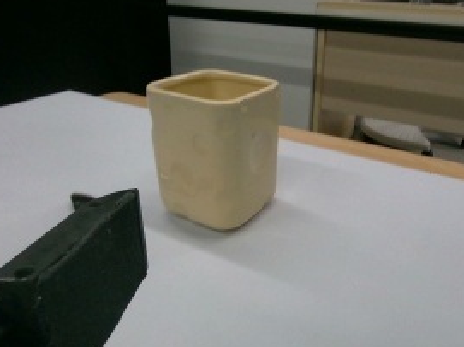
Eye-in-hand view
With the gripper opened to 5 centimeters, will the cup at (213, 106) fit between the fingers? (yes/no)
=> No.
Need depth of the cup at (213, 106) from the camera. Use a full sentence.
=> The distance from the camera to the cup at (213, 106) is 24.3 centimeters.
